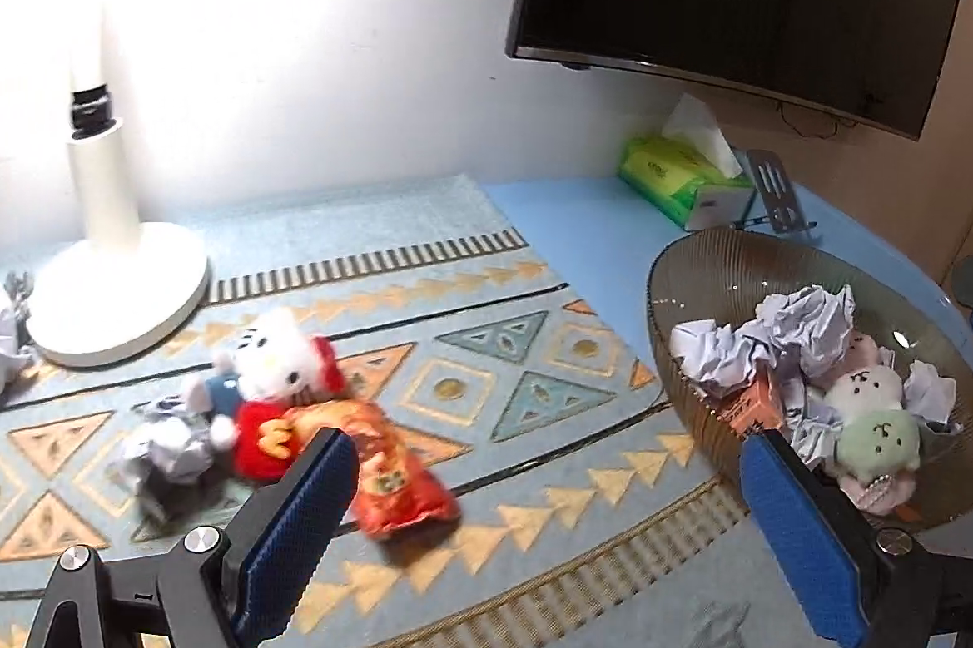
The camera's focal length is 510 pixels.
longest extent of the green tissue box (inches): 6.2
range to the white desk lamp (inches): 10.0
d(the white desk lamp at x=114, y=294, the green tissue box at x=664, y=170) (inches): 20.7
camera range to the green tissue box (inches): 21.2
